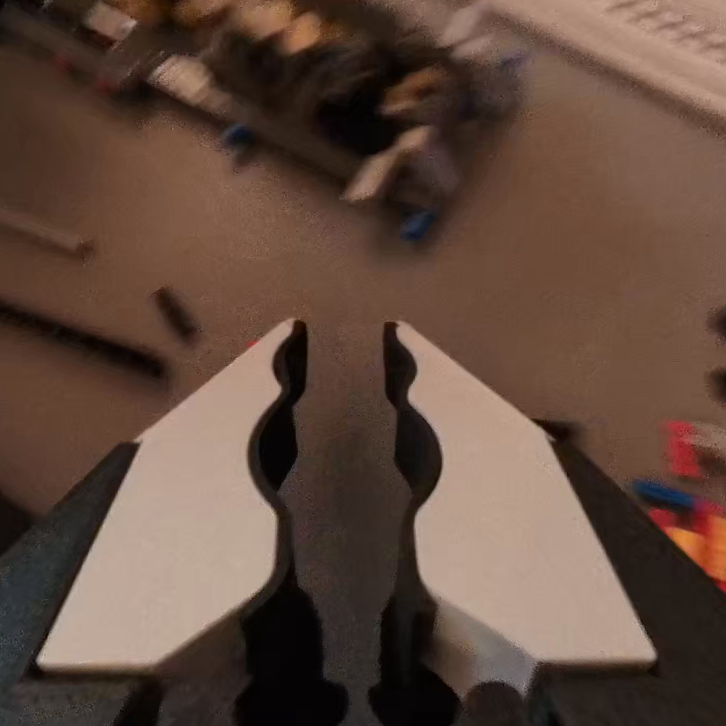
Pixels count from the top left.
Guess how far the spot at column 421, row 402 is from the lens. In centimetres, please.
10.4
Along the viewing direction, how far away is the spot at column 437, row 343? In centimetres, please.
17.7
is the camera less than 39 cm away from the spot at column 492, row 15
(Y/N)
Y.
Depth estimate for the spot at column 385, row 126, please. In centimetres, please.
17.8
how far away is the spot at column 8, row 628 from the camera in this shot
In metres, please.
0.065
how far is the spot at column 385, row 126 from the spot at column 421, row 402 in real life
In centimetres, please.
10.7
